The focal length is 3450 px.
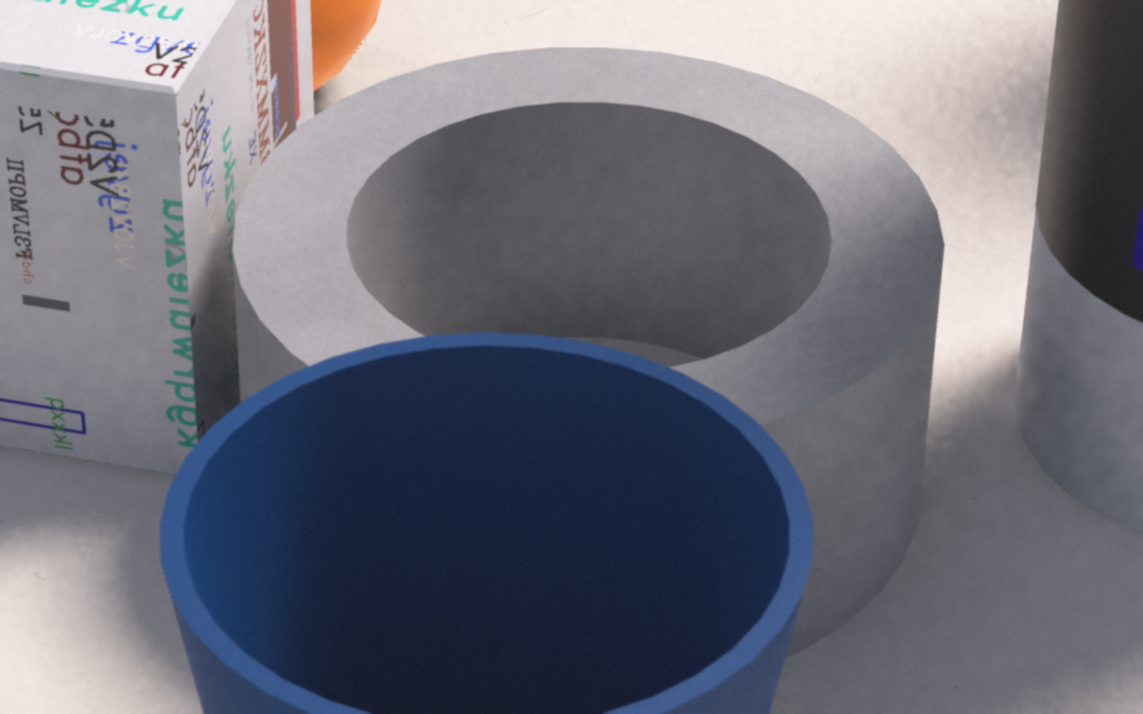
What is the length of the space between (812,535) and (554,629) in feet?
0.20

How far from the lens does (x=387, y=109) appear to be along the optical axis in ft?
1.86

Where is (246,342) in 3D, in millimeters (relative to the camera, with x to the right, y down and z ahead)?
(-50, -2, 530)

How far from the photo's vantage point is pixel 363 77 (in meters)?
0.67

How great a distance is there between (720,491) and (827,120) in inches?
5.04

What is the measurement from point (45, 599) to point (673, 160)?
0.415 ft

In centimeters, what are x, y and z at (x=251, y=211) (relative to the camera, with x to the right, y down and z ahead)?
(-5.0, -2.3, 54.2)

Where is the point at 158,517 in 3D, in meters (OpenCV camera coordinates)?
(-0.067, 0.026, 0.557)

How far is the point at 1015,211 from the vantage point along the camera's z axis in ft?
2.07

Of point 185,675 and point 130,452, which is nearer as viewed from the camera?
point 185,675

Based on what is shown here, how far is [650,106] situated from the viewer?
22.40 inches

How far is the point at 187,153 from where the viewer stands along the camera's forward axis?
530mm

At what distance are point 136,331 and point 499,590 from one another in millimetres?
98

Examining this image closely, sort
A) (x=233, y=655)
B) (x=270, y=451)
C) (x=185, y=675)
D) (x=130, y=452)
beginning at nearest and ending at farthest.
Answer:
(x=233, y=655) → (x=270, y=451) → (x=185, y=675) → (x=130, y=452)

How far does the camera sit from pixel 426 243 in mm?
573

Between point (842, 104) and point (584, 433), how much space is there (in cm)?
21.0

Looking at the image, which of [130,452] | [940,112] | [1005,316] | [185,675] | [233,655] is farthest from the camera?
[940,112]

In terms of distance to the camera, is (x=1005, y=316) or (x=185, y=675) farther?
(x=1005, y=316)

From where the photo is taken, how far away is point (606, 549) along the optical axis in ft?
1.55

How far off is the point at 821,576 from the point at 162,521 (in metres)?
0.13

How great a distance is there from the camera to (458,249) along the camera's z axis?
0.58 meters

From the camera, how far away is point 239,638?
0.45 metres
